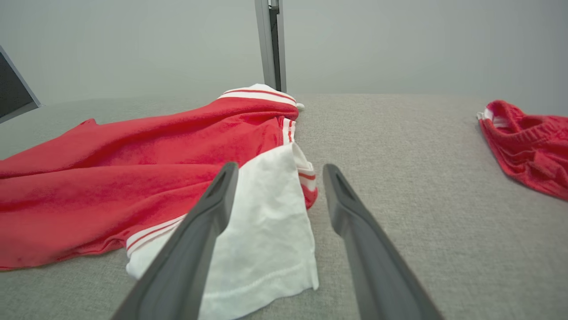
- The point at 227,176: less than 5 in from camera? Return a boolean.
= True
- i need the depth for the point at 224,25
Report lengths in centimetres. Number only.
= 61.5
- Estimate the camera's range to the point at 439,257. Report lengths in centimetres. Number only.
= 14.6
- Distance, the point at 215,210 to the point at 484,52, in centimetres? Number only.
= 80.0
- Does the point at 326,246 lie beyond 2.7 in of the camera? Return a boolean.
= True
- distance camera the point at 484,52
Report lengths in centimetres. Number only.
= 56.0
